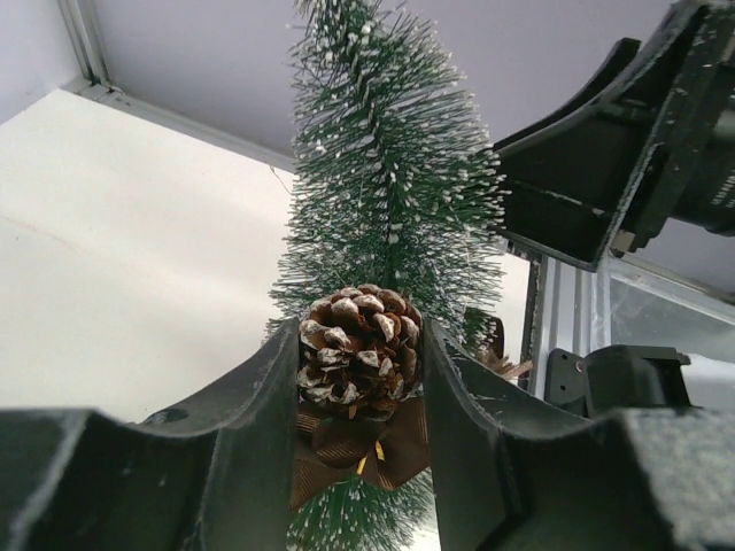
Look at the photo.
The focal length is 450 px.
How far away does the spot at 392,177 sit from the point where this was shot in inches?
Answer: 6.6 inches
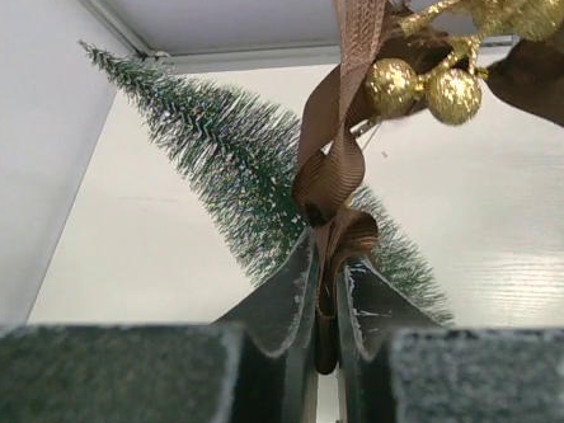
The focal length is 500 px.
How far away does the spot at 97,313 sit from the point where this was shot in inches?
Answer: 27.6 inches
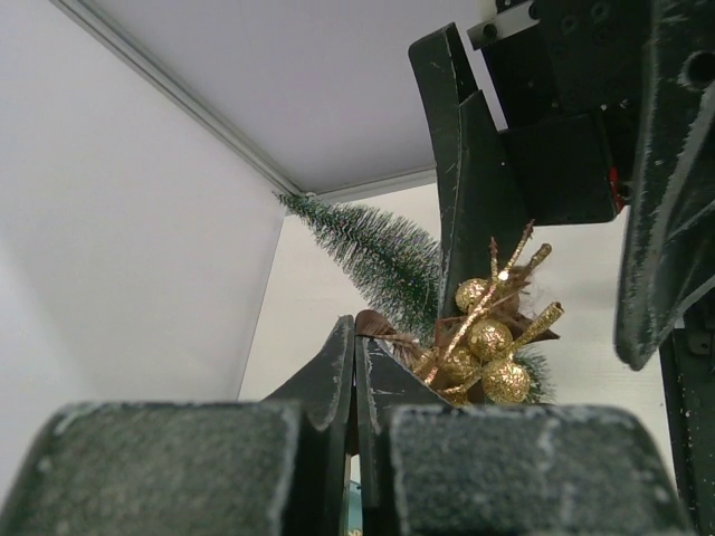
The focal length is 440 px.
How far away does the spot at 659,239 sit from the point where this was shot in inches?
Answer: 4.8 inches
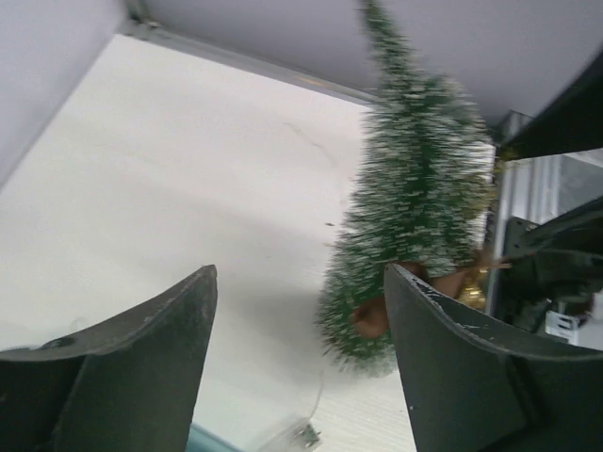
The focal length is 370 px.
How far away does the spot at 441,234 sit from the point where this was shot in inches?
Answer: 9.0 inches
